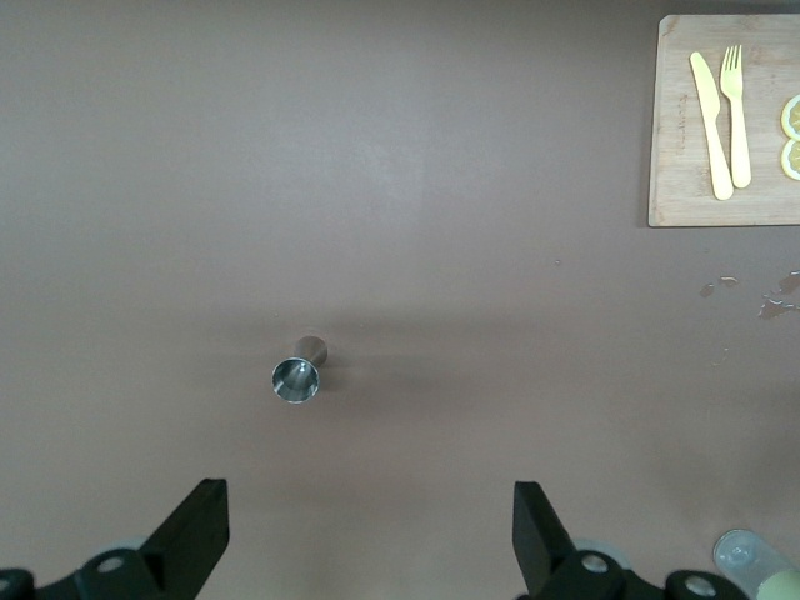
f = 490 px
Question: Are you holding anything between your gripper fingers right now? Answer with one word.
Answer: No

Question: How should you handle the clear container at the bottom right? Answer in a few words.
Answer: Gently, keeping it from tipping

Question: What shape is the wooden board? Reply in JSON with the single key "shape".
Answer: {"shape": "rectangular"}

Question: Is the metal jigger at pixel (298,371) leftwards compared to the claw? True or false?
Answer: True.

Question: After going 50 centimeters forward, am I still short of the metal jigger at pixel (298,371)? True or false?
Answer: False.

